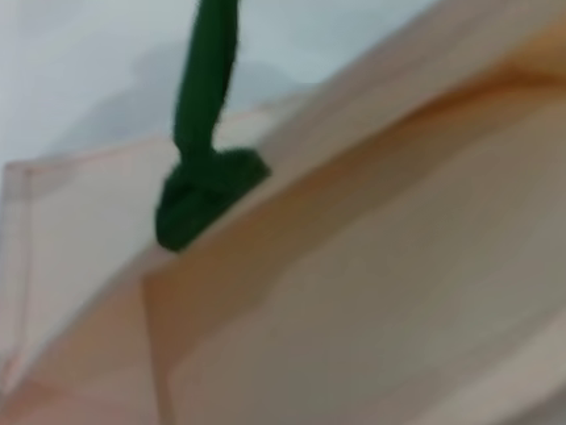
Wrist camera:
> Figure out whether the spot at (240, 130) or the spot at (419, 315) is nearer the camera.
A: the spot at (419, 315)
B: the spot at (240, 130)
A
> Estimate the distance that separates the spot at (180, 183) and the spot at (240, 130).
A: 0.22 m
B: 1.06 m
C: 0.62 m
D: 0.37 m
A
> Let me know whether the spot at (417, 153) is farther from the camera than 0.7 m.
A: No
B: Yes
A
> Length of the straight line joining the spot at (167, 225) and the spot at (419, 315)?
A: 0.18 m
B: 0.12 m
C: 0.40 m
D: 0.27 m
B
